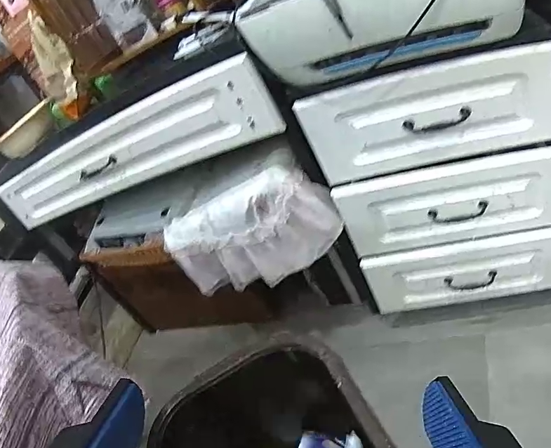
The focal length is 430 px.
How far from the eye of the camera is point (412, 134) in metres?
0.666

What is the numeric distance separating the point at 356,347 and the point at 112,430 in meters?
0.963

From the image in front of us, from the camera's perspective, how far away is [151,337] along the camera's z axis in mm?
1366

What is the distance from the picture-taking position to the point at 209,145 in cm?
75.6

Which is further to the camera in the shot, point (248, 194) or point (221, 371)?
point (248, 194)

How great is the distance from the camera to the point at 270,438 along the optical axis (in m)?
0.473

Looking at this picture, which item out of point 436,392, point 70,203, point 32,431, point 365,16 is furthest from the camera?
point 70,203

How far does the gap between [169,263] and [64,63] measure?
55.3 cm

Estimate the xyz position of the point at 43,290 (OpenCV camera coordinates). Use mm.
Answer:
(-274, 71, 454)

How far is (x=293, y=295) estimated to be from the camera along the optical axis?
1.200 meters

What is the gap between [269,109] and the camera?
68.6 cm

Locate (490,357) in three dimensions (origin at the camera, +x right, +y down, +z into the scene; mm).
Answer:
(459, 273, 804)

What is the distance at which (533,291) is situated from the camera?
0.863 metres

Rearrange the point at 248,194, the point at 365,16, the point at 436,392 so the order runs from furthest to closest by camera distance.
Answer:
the point at 248,194
the point at 365,16
the point at 436,392

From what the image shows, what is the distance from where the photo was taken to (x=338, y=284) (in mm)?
1056

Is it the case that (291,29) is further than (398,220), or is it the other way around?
(398,220)

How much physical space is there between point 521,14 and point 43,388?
2.340ft

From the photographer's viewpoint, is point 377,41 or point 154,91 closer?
point 377,41

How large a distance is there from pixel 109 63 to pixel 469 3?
2.545 feet

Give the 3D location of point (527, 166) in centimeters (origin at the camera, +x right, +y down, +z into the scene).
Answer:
(42.0, -10.7, 63.5)

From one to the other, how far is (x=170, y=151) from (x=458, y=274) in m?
0.614

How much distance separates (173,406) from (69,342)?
0.124m

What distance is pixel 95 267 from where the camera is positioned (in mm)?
1178
